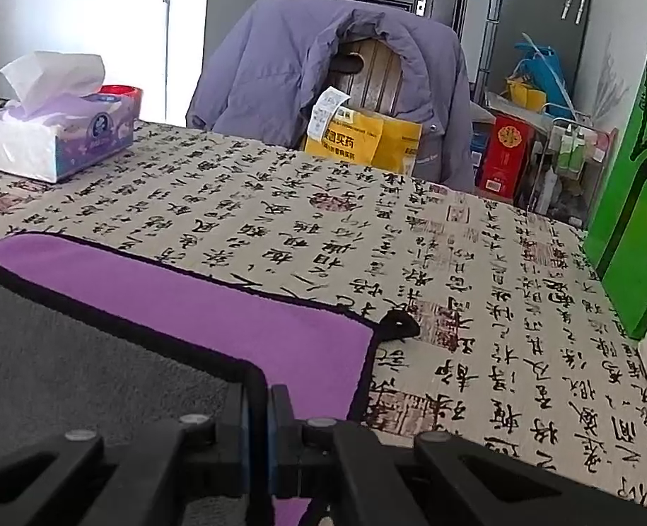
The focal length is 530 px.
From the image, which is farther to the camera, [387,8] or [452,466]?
[387,8]

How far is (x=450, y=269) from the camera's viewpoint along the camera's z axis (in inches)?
16.82

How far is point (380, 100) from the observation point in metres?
0.966

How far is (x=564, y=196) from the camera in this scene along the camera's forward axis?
6.125ft

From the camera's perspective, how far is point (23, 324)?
7.02 inches

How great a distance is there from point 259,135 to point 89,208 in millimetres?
630

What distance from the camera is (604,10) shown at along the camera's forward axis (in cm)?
210.7

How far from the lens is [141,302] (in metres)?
0.315

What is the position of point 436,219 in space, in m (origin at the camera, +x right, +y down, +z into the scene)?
(0.114, -0.043, 0.520)

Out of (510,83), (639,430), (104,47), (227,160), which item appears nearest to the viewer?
(639,430)

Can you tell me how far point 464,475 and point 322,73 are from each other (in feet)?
3.145

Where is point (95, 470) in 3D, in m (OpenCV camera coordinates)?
(-0.036, 0.033, 0.074)

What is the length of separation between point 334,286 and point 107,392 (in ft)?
0.768

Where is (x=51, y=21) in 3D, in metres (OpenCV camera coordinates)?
(-1.700, -1.586, 2.808)

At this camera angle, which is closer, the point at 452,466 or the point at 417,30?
the point at 452,466

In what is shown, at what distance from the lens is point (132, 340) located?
0.170 meters

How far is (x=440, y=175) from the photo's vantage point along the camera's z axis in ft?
3.070

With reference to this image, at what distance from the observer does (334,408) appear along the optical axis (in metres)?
0.261

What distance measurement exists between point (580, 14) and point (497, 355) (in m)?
2.872

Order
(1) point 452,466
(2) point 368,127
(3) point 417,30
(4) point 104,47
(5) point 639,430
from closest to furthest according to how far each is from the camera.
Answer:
(1) point 452,466 < (5) point 639,430 < (2) point 368,127 < (3) point 417,30 < (4) point 104,47

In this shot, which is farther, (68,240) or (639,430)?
(68,240)

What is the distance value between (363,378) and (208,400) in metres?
0.140

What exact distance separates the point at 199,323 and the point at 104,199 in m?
0.214
